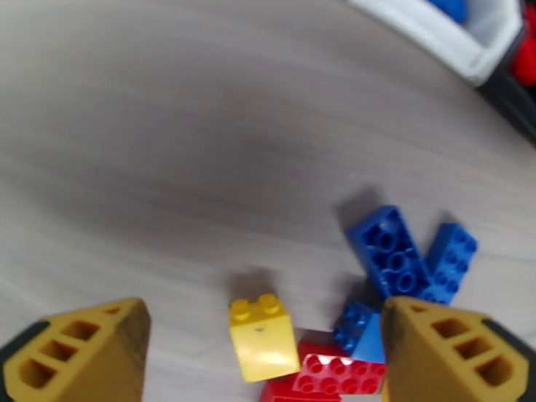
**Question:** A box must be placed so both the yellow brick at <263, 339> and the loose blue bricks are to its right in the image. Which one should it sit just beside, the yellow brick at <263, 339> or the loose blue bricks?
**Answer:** the yellow brick

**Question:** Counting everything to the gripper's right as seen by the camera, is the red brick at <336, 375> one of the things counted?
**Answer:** yes

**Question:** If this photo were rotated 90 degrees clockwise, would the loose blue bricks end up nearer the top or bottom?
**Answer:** bottom

